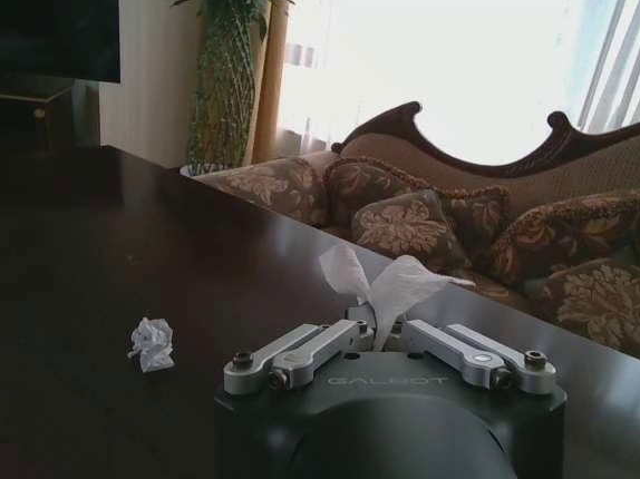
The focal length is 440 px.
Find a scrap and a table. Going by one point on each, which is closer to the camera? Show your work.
Scrap: at (152, 343), depth: about 34.1 cm
Table: at (89, 246), depth: about 49.2 cm
Depths: 34.1 < 49.2
Closer: scrap
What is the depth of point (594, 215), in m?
1.309
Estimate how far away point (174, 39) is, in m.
2.598
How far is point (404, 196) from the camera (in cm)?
157.3
